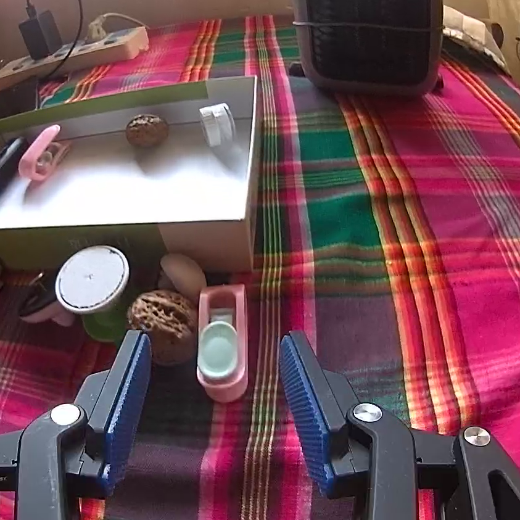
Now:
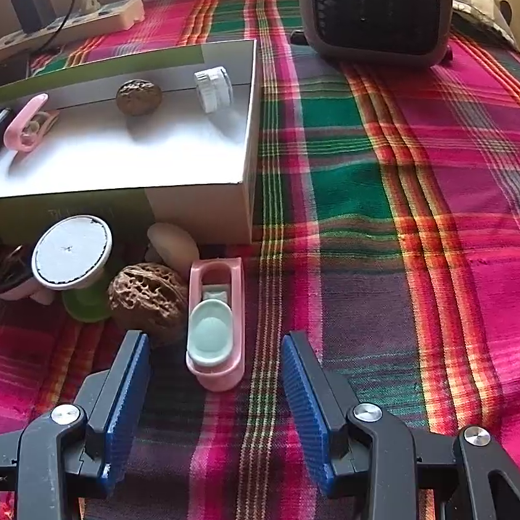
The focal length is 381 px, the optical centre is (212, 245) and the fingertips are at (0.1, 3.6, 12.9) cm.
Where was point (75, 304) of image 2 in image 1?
[94, 326]
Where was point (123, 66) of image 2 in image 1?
[131, 100]
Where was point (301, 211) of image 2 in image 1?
[298, 240]
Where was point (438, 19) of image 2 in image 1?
[428, 51]
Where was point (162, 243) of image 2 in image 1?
[174, 273]
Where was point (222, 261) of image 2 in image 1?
[228, 287]
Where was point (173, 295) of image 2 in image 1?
[185, 319]
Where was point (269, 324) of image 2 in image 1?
[269, 343]
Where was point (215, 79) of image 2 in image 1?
[219, 116]
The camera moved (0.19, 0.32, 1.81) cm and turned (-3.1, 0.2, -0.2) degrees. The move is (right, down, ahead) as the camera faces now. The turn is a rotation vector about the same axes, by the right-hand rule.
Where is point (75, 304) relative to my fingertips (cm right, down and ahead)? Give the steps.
Same point in image 1: (94, 326)
Lens distortion: too large to triangulate
Depth ≈ 14.7 cm
Right of the camera ≈ -5.6 cm
Down from the camera ≈ 2.4 cm
From the fingertips = (right, down, depth) - fingertips = (-5.6, 2.4, 14.7) - (0.1, 3.6, 12.9) = (-5.7, -1.2, 1.8) cm
Between the fingers? no
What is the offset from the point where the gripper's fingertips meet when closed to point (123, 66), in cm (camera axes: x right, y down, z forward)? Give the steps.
Same point in image 1: (131, 100)
Lens distortion: too large to triangulate
Depth ≈ 24.7 cm
Right of the camera ≈ -6.4 cm
Down from the camera ≈ -12.9 cm
From the fingertips = (right, down, depth) - fingertips = (-6.4, -12.9, 24.7) - (0.1, 3.6, 12.9) = (-6.5, -16.5, 11.8) cm
Between the fingers? no
